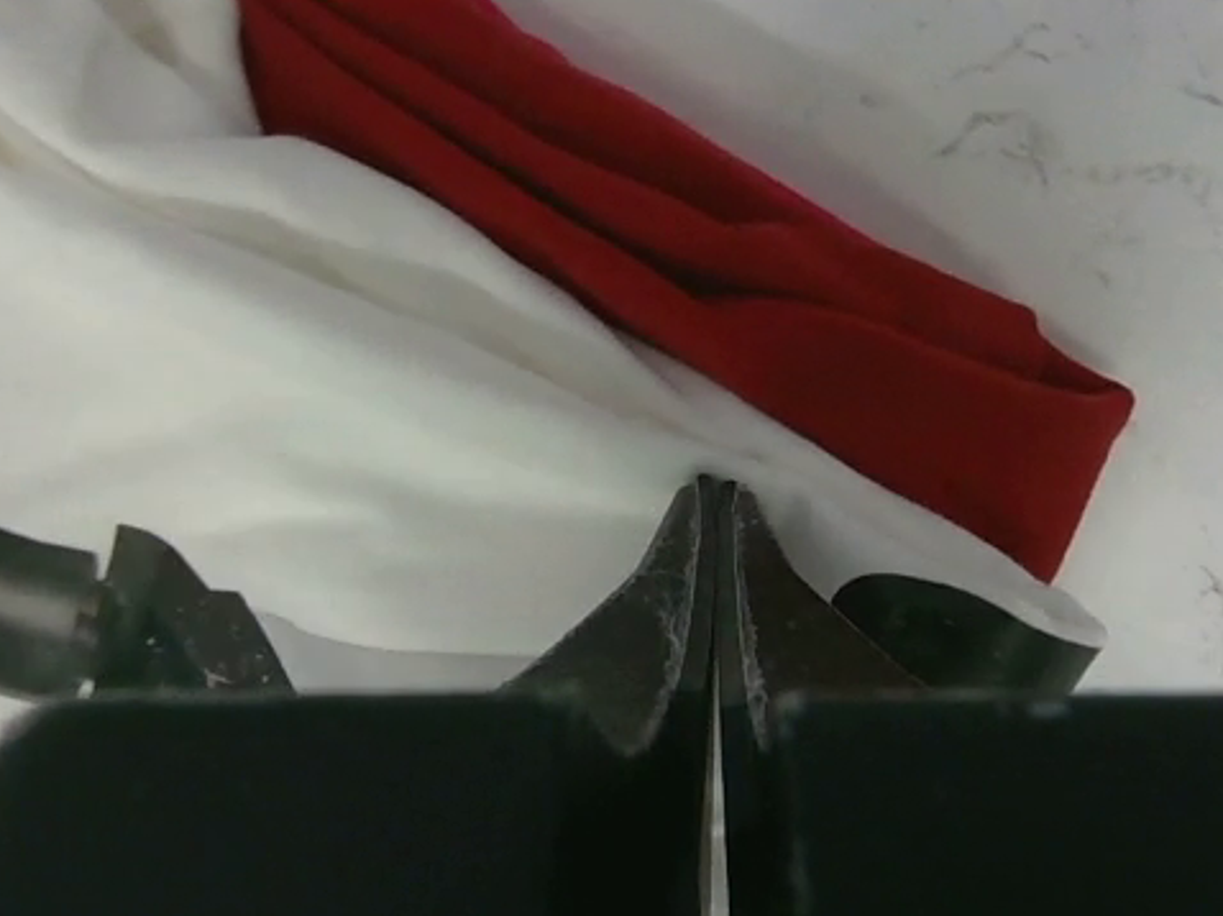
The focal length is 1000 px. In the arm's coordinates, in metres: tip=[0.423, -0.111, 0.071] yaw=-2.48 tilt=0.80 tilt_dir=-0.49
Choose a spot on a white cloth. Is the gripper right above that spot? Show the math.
White cloth: at (228, 344)
Spot straight below the gripper: (832, 436)
Offset right in the image ≈ -0.074 m
Offset up in the image ≈ 0.025 m
Image right, in the arm's axes = (cos(yaw), sin(yaw)) = (cos(-2.48), sin(-2.48)) = (-0.789, -0.614)
Image up, in the arm's axes = (-sin(yaw), cos(yaw)) = (0.614, -0.789)
Move = offset right × image right + offset up × image up = -0.074 × (-0.789, -0.614) + 0.025 × (0.614, -0.789) = (0.074, 0.026) m
New position = tip + move = (0.423, -0.111) + (0.074, 0.026) = (0.497, -0.085) m
Distance to move = √(0.074² + 0.026²) = 0.078 m
Lined up (within 0.02 m)? 0.078 ≥ 0.02, so no
